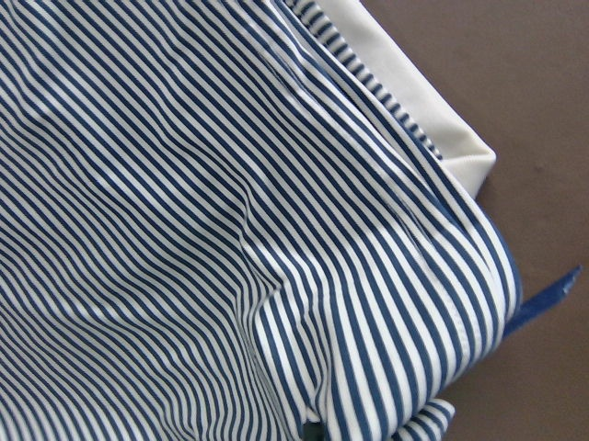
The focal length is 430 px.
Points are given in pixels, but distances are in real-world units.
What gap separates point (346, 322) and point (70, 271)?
182 millimetres

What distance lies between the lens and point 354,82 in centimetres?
23.5

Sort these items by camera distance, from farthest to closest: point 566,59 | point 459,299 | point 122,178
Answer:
point 122,178 > point 566,59 > point 459,299

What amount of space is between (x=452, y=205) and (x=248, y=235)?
11.2cm

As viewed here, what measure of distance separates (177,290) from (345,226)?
112mm

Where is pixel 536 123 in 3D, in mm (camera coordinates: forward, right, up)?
(221, 125, 50)

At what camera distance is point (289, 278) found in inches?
8.69

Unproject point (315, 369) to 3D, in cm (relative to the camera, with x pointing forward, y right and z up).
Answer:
(19.0, 0.9, -6.7)

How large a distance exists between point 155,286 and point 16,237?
0.322 feet

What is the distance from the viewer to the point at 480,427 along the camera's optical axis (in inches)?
9.55

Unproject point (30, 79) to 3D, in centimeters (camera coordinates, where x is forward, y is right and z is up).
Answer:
(25.9, -16.2, 8.6)

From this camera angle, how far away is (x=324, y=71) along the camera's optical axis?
0.769 ft

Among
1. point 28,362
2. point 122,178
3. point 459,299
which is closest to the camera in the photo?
point 459,299

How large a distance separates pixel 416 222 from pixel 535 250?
0.07 metres

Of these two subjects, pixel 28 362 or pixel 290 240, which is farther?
pixel 28 362

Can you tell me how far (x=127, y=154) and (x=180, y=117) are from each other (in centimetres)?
4.2

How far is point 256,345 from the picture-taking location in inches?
7.93

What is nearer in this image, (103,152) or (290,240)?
(290,240)

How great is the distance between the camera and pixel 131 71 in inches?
10.00

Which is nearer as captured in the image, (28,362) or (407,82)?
(407,82)

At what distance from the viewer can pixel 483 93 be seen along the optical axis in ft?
0.73

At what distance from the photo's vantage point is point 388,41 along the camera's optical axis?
227 millimetres

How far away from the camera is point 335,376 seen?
17.9 centimetres
